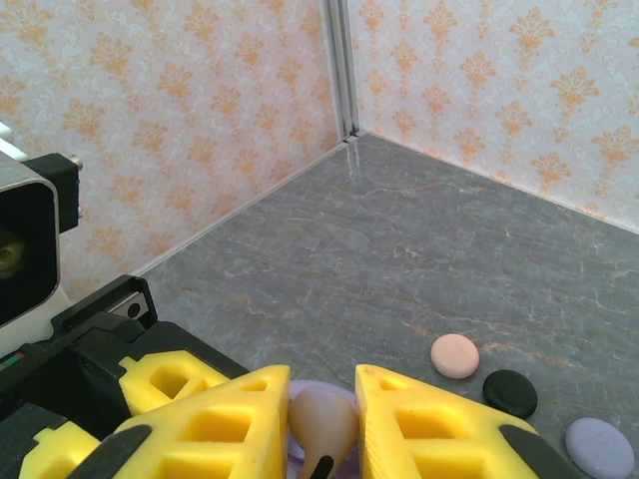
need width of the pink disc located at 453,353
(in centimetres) 4.9 cm
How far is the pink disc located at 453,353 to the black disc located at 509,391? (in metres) 0.063 m
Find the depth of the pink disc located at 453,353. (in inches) 16.4 in
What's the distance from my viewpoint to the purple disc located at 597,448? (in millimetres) 333 mm
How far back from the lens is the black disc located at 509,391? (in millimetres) 378 mm
